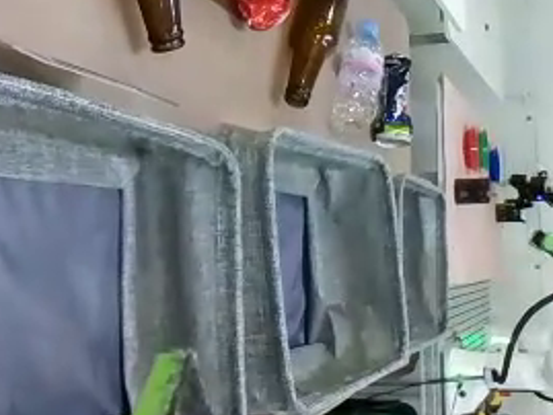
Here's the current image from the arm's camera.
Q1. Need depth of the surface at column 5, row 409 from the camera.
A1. 0.40 m

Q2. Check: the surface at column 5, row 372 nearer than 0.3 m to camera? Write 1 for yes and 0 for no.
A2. 0

